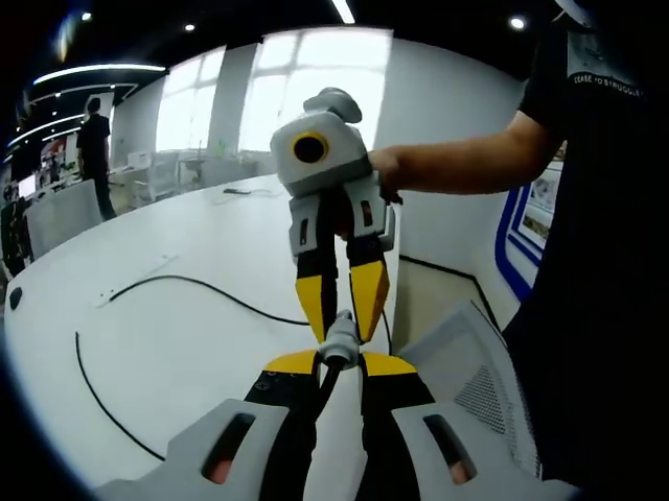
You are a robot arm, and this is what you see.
The distance between the lens and the surface at (x=408, y=285) is 7 ft.
The camera sees the surface at (x=187, y=159) at a depth of 8 ft.
When the surface at (x=368, y=113) and the surface at (x=408, y=265) are compared by camera distance, the farther is the surface at (x=408, y=265).
A string stretched from the surface at (x=245, y=368) to the surface at (x=199, y=124) would measure 13 ft.
Of the surface at (x=199, y=124) and the surface at (x=489, y=326), the camera is closer to the surface at (x=489, y=326).
